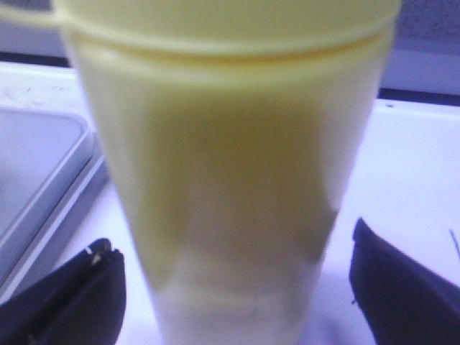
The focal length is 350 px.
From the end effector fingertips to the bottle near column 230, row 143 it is 4.2 centimetres.
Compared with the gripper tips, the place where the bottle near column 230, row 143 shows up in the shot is higher.
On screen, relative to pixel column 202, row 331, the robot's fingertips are higher.
